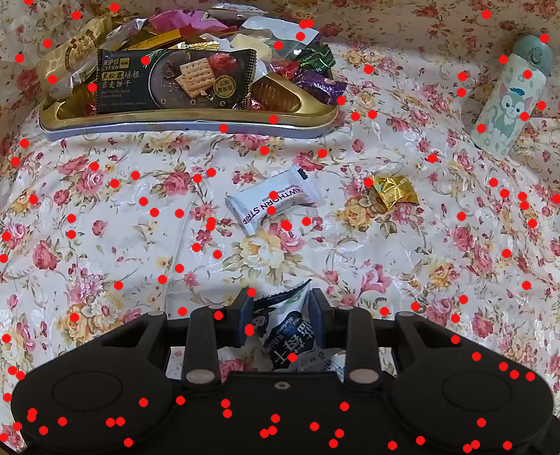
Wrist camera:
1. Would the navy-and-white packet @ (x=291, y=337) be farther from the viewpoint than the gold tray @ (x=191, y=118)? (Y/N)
N
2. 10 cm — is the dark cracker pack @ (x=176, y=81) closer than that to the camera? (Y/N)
N
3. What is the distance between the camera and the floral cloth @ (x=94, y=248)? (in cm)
17.7 cm
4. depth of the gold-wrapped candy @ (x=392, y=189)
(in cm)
22.2 cm
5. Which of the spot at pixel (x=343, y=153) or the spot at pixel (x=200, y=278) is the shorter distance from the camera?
the spot at pixel (x=200, y=278)
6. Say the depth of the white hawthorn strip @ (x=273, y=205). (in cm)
19.6 cm
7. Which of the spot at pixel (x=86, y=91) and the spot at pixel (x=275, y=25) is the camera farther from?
the spot at pixel (x=275, y=25)
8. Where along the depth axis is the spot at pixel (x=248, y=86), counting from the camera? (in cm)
21.7 cm
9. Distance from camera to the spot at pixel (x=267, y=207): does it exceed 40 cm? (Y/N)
N
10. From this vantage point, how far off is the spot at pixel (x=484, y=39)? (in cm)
23.6 cm
